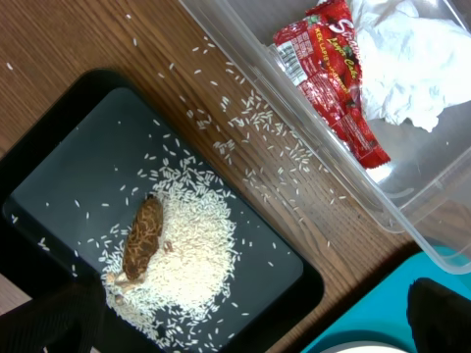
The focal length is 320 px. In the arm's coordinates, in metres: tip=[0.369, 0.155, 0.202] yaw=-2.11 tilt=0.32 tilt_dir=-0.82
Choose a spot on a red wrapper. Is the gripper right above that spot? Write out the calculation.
Red wrapper: pixel (317, 44)
Spot straight below the gripper: (237, 181)
Error right in the picture: about 0.059 m
Error up in the picture: about 0.113 m
Picture right, in the arm's axes = (cos(yaw), sin(yaw)) = (cos(-2.11), sin(-2.11)) = (-0.513, -0.858)
Picture up, in the arm's axes = (-sin(yaw), cos(yaw)) = (0.858, -0.513)
Move = error right * picture right + error up * picture up = 0.059 * (-0.513, -0.858) + 0.113 * (0.858, -0.513) = (0.067, -0.109) m
Target = tip + move = (0.369, 0.155) + (0.067, -0.109) = (0.436, 0.046) m
Distance to move = sqrt(0.067^2 + (-0.109)^2) = 0.128 m
Lined up (within 0.02 m)? 0.128 >= 0.02, so no
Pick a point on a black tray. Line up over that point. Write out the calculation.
Black tray: pixel (37, 176)
Spot straight below the gripper: (237, 181)
Error right in the picture: about -0.178 m
Error up in the picture: about 0.004 m
Picture right, in the arm's axes = (cos(yaw), sin(yaw)) = (cos(-2.11), sin(-2.11)) = (-0.513, -0.858)
Picture up, in the arm's axes = (-sin(yaw), cos(yaw)) = (0.858, -0.513)
Move = error right * picture right + error up * picture up = -0.178 * (-0.513, -0.858) + 0.004 * (0.858, -0.513) = (0.095, 0.151) m
Target = tip + move = (0.369, 0.155) + (0.095, 0.151) = (0.464, 0.306) m
Distance to move = sqrt(0.095^2 + 0.151^2) = 0.178 m
Lined up already (within 0.02 m)? 0.178 >= 0.02, so no
